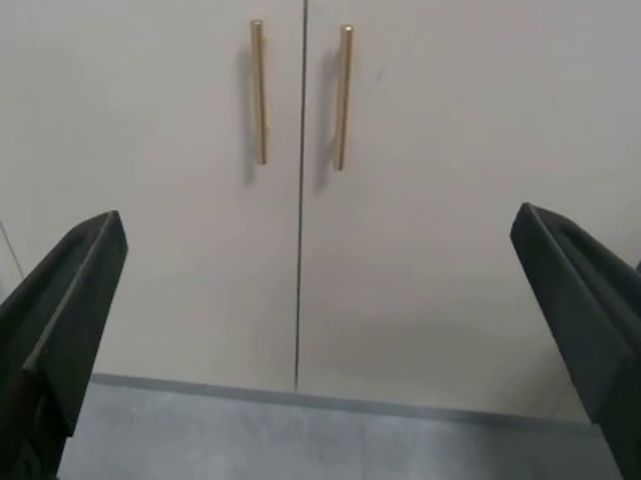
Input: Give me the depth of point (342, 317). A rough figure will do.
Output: About 0.70 m.
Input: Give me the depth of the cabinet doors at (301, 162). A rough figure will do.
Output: About 0.55 m.
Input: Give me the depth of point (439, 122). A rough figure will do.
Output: About 0.52 m.
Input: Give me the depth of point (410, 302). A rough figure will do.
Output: About 0.68 m.
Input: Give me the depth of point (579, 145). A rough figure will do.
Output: About 0.54 m.
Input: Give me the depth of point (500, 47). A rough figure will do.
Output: About 0.47 m.
